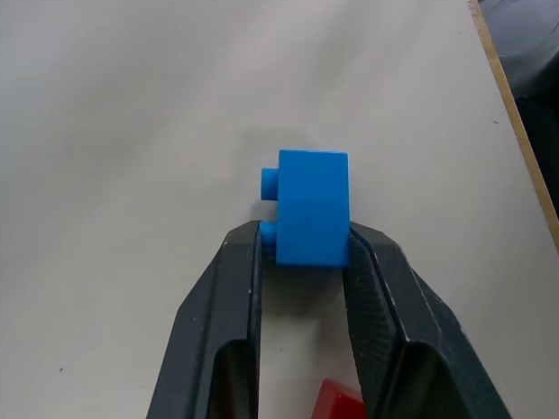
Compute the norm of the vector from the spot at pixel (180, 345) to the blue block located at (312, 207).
approx. 4.5 centimetres

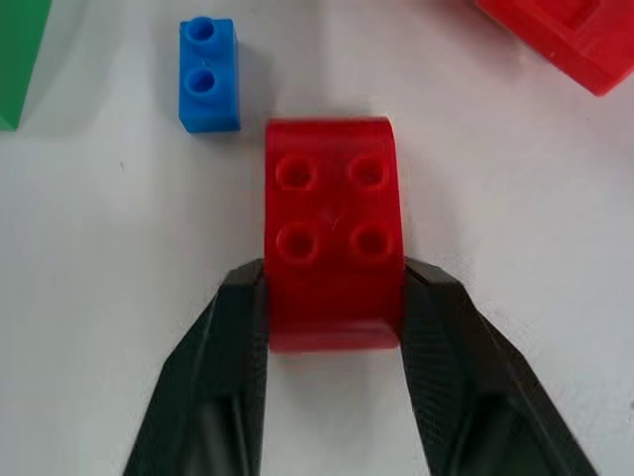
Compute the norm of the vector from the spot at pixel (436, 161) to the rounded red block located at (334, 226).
approx. 4.8 centimetres

